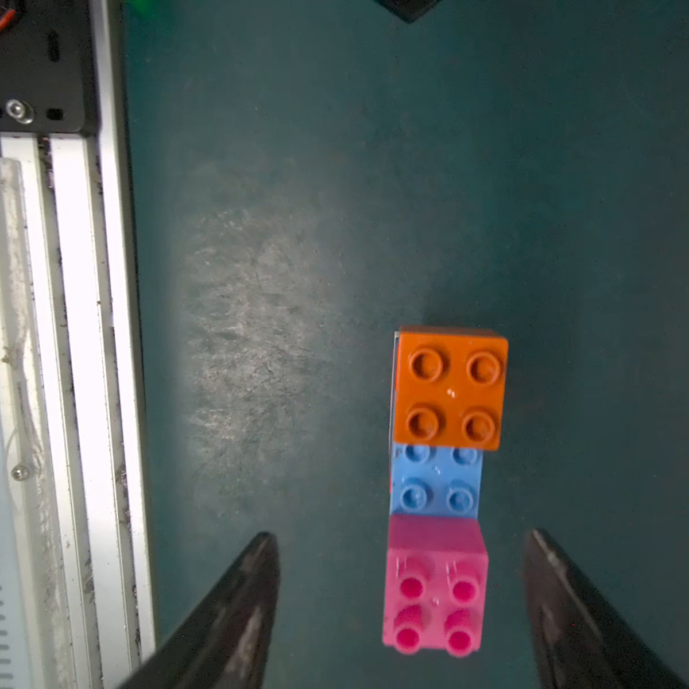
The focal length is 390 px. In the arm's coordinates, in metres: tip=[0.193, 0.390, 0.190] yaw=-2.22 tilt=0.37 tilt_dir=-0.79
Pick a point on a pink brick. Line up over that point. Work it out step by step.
Pink brick: pixel (433, 591)
Where the gripper would land: (382, 486)
Error right in the image ≈ 0.016 m
Error up in the image ≈ -0.026 m
Image right, in the arm's axes = (cos(yaw), sin(yaw)) = (cos(-2.22), sin(-2.22)) = (-0.605, -0.797)
Image up, in the arm's axes = (-sin(yaw), cos(yaw)) = (0.797, -0.605)
Move = error right × image right + error up × image up = 0.016 × (-0.605, -0.797) + (-0.026) × (0.797, -0.605) = (-0.030, 0.003) m
New position = tip + move = (0.193, 0.390) + (-0.030, 0.003) = (0.163, 0.393) m
Length of the move = √((-0.030)² + 0.003²) = 0.030 m
Lined up already (within 0.02 m)? 0.030 ≥ 0.02, so no
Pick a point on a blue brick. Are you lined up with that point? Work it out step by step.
Blue brick: pixel (437, 483)
Where the gripper would land: (382, 486)
Error right in the image ≈ 0.019 m
Error up in the image ≈ 0.001 m
Image right, in the arm's axes = (cos(yaw), sin(yaw)) = (cos(-2.22), sin(-2.22)) = (-0.605, -0.797)
Image up, in the arm's axes = (-sin(yaw), cos(yaw)) = (0.797, -0.605)
Move = error right × image right + error up × image up = 0.019 × (-0.605, -0.797) + 0.001 × (0.797, -0.605) = (-0.011, -0.016) m
New position = tip + move = (0.193, 0.390) + (-0.011, -0.016) = (0.182, 0.374) m
Length of the move = √((-0.011)² + (-0.016)²) = 0.019 m
Lined up (within 0.02 m)? 0.019 < 0.02, so yes
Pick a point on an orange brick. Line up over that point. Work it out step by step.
Orange brick: pixel (451, 387)
Where the gripper would land: (382, 486)
Error right in the image ≈ 0.019 m
Error up in the image ≈ 0.037 m
Image right, in the arm's axes = (cos(yaw), sin(yaw)) = (cos(-2.22), sin(-2.22)) = (-0.605, -0.797)
Image up, in the arm's axes = (-sin(yaw), cos(yaw)) = (0.797, -0.605)
Move = error right × image right + error up × image up = 0.019 × (-0.605, -0.797) + 0.037 × (0.797, -0.605) = (0.018, -0.038) m
New position = tip + move = (0.193, 0.390) + (0.018, -0.038) = (0.211, 0.352) m
Length of the move = √(0.018² + (-0.038)²) = 0.042 m
Lined up already (within 0.02 m)? 0.042 ≥ 0.02, so no
